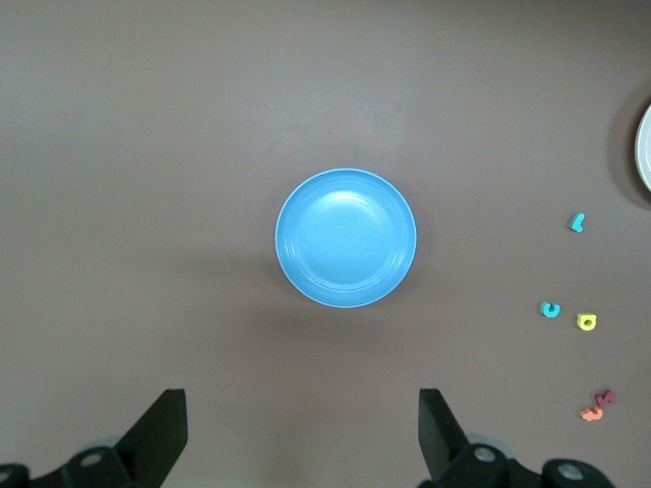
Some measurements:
the blue plate seen at column 346, row 237 camera range	569 mm
pixel column 423, row 76 distance from viewpoint	539 mm
camera range to pixel column 590, row 129	551 mm
